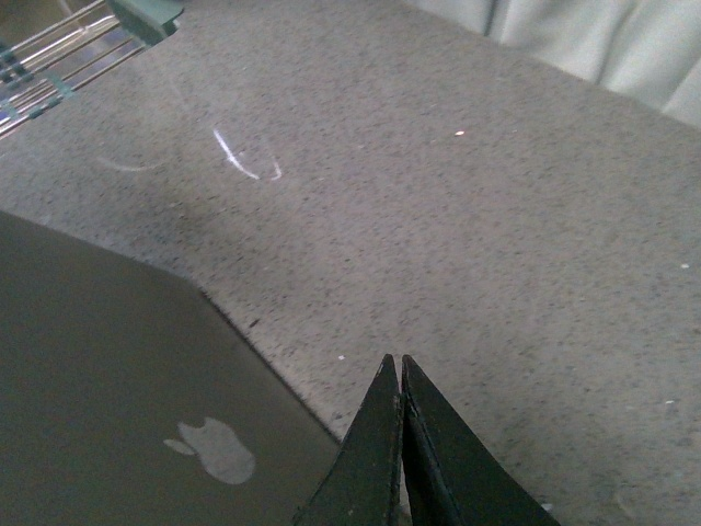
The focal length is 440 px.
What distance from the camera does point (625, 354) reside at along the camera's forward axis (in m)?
0.261

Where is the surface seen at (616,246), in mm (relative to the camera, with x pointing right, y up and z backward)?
(183, 15, -299)

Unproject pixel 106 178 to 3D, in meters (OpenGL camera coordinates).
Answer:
(-0.221, 0.082, -0.393)

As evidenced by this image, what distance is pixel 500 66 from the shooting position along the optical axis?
410 mm

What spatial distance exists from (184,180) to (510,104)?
11.57 inches

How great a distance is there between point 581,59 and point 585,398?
0.306 m

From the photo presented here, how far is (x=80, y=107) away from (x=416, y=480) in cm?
52.0

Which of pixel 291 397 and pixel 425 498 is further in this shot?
pixel 291 397

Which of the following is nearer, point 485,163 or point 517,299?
point 517,299

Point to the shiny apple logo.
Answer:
(213, 449)

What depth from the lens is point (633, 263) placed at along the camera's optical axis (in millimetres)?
291

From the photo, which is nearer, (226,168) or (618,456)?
(618,456)

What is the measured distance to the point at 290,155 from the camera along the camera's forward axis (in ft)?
1.246

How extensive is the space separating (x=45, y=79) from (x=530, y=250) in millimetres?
678

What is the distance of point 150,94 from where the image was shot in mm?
451

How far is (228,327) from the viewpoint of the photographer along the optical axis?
294mm

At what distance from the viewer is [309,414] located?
0.260 m

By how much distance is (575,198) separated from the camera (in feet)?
1.059
